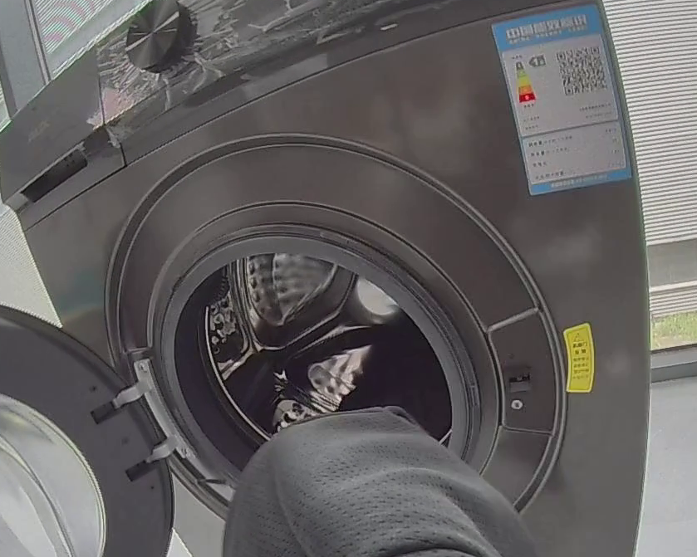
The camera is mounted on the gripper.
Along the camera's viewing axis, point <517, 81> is 0.246 m out.
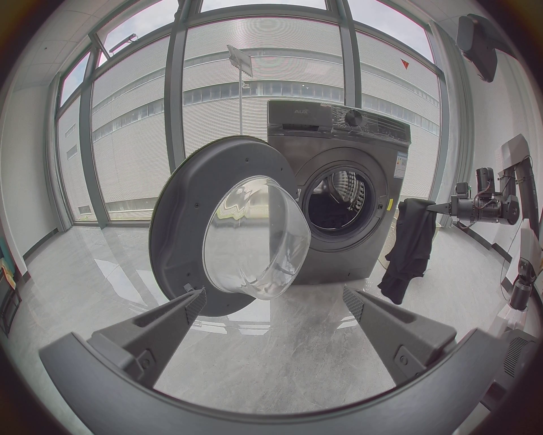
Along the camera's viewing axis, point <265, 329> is 0.525 m out.
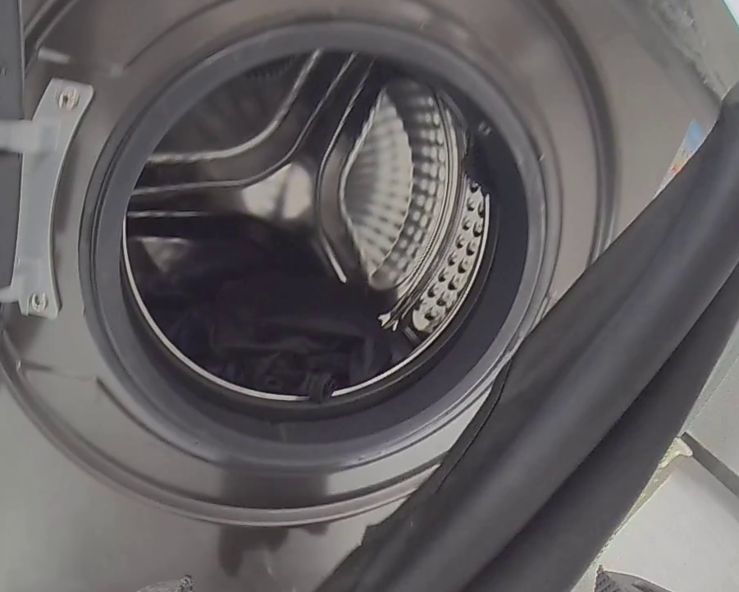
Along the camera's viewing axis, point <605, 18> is 0.249 m out.
